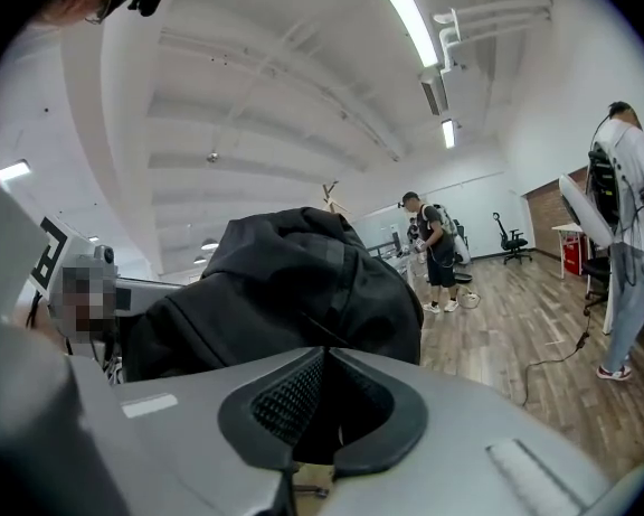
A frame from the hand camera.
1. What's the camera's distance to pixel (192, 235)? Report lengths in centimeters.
535.6cm.
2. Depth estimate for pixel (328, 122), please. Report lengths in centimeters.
283.5cm.
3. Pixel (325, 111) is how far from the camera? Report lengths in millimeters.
2507mm.
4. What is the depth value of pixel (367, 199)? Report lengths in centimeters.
552.9cm.
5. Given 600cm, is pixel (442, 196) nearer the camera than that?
Yes.
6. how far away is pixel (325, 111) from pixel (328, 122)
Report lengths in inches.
13.1in.
